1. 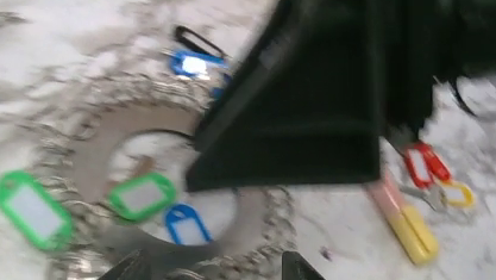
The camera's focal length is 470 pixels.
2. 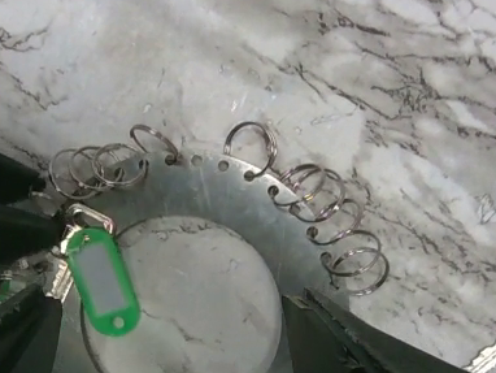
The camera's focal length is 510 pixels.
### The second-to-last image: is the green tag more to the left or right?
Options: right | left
left

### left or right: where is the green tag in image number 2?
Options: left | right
left

